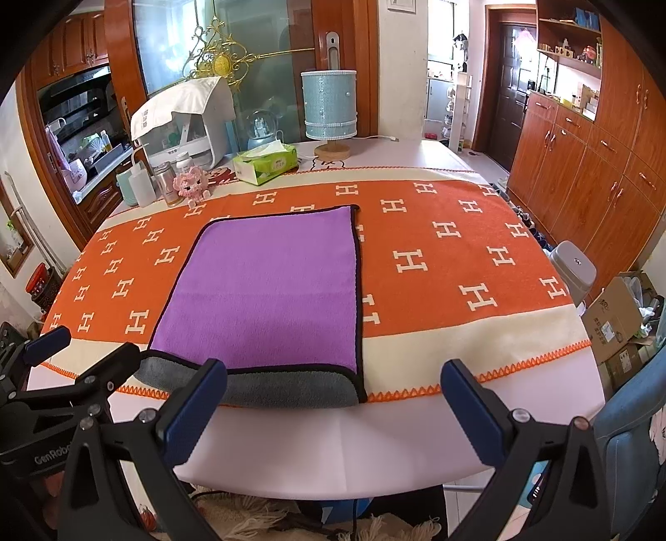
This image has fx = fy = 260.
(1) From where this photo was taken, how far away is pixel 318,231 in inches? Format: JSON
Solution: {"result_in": 16.4}
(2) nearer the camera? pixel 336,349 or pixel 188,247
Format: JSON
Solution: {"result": "pixel 336,349"}
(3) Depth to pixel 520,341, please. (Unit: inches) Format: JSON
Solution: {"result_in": 10.7}
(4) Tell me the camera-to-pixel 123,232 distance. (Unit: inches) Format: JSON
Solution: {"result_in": 19.8}
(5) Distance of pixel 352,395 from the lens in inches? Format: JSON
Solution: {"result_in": 9.2}
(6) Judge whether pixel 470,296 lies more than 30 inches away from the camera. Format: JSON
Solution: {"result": false}
